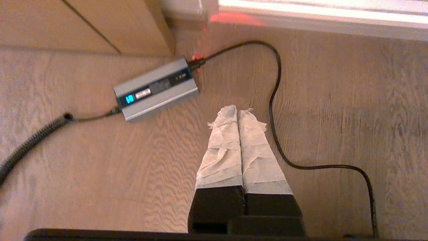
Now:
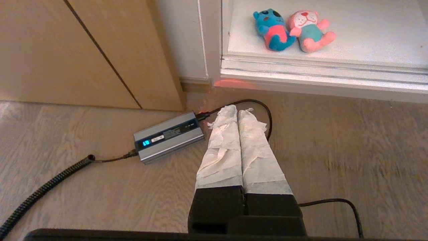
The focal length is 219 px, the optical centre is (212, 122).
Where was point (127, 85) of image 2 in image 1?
[94, 25]
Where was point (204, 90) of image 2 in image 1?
[198, 27]
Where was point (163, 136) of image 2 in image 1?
[149, 90]
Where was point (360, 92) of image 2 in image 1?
[397, 31]
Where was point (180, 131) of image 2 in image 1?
[170, 84]
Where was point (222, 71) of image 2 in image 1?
[220, 2]
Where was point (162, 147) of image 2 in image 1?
[149, 104]
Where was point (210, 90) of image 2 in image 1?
[205, 26]
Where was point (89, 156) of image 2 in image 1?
[65, 115]
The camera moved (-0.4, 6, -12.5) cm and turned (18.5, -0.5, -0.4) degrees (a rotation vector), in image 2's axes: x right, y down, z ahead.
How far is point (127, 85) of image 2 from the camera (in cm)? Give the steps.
Same point in image 1: (94, 25)
Lens distortion: small
Without the rotation = (94, 25) rotated by (-18.5, 0.5, 0.4) degrees = (106, 101)
Disparity in x = 106 − 127 = -21 px
Pixels from centre = 106 − 212 = -106 px
Depth = (focal length × move right − pixels from centre × move ahead) / disparity = (219 × (-0.4) − (-106) × (-12.5)) / (-21) = (-87.6 − 1325) / (-21) = -1412.6 / (-21) = 67.3 cm
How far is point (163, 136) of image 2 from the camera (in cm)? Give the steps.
Same point in image 1: (149, 90)
Lens distortion: small
Without the rotation = (149, 90) rotated by (-18.5, 0.5, 0.4) degrees = (151, 161)
Disparity in y = 161 − 136 = 25 px
Pixels from centre = 161 − 122 = 39 px
Depth = (focal length × move down − pixels from centre × move ahead) / disparity = (219 × 6 − 39 × (-12.5)) / 25 = (1314 − (-487.5)) / 25 = 1801.5 / 25 = 72.1 cm
